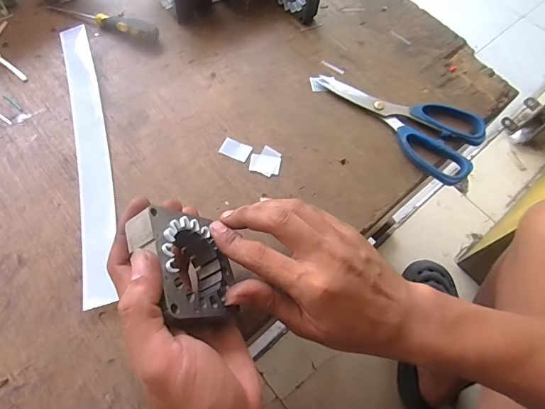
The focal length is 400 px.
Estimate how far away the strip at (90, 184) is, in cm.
37.6
